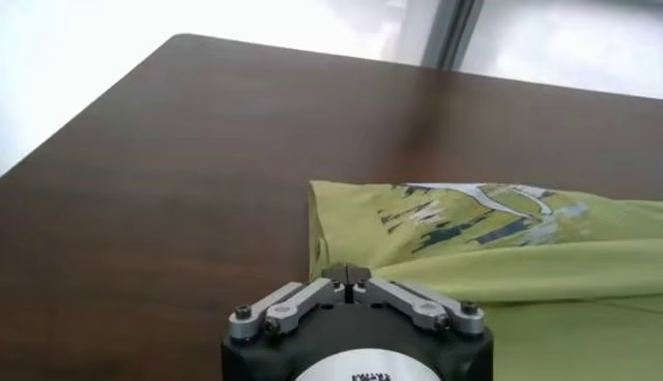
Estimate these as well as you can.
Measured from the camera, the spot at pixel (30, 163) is twelve inches away.
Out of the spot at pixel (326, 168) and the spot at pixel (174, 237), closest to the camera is the spot at pixel (174, 237).
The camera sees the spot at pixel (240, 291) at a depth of nine inches.
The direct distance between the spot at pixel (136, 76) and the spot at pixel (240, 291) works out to fifteen inches.
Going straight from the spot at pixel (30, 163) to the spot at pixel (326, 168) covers eleven inches.
